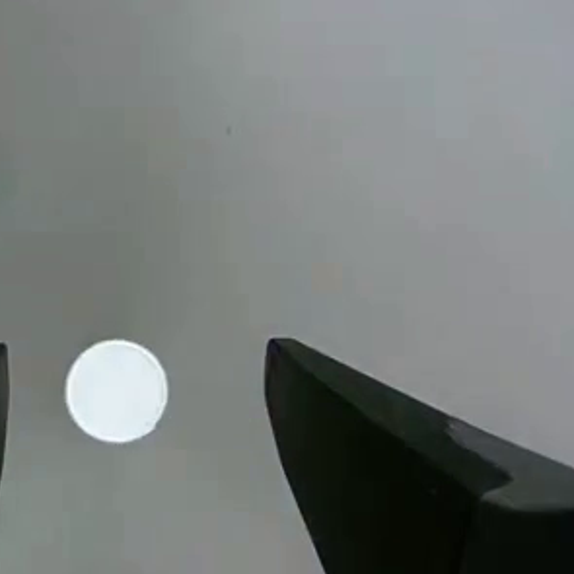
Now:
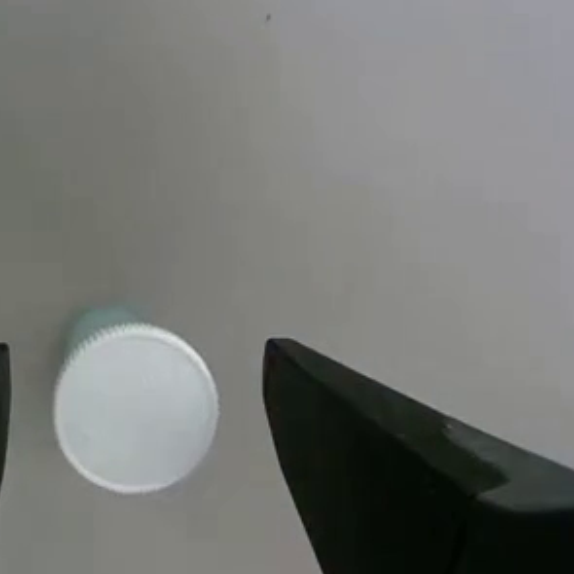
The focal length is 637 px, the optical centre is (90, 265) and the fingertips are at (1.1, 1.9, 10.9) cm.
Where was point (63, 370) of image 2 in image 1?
[73, 365]
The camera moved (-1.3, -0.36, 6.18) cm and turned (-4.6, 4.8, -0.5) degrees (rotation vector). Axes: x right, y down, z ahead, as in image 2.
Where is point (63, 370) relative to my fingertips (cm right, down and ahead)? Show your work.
Match in image 1: (73, 365)
Lens distortion: small
With the camera's turn undone = (73, 365) rotated by (4.6, -4.8, 0.5) degrees = (19, 313)
Shift in y = 313 - 370 = -57 px
Pixels from centre = 313 - 265 = 48 px
Depth = (focal length * move down - pixels from centre * move ahead) / shift = (637 * (-0.36) - 48 * 6.18) / (-57) = (-229.32 - 296.64) / (-57) = -525.96 / (-57) = 9.2 cm
Right of the camera = (x - centre x) * depth / focal length = (63 - 90) * 9.2 / 637 = -0.4 cm
Down from the camera = (y - centre y) * depth / focal length = (370 - 265) * 9.2 / 637 = 1.5 cm
Offset = (right, down, depth) - fingertips = (-0.4, 1.5, 9.2) - (1.1, 1.9, 10.9) = (-1.5, -0.4, -1.7) cm
Would closing now pinch that exact spot? yes
